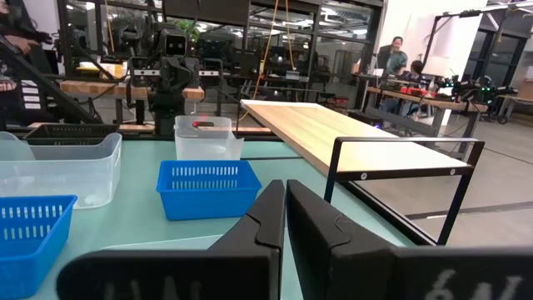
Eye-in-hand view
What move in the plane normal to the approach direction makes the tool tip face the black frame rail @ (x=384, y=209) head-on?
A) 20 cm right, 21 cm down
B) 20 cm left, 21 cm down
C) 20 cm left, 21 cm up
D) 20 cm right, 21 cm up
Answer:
A) 20 cm right, 21 cm down
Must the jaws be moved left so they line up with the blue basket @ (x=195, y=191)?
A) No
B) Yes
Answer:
B) Yes
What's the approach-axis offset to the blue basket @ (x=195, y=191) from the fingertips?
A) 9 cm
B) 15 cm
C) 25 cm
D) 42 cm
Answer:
C) 25 cm
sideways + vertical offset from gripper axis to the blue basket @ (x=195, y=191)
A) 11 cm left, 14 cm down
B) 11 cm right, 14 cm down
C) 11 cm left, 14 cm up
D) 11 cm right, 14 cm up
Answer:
A) 11 cm left, 14 cm down
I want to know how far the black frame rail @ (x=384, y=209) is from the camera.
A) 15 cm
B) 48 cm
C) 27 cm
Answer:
B) 48 cm
